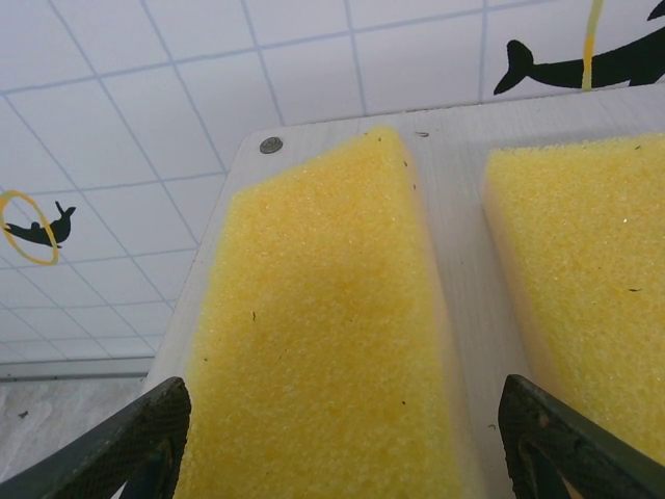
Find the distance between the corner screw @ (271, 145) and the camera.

It's about 213 millimeters away.

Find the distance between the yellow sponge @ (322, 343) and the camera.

It's about 113 millimeters away.

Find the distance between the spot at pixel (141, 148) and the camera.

It's about 329 millimeters away.

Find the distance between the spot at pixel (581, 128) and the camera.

It's about 180 millimeters away.

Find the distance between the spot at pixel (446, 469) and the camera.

It's about 91 millimeters away.

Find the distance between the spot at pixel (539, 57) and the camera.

It's about 263 millimeters away.

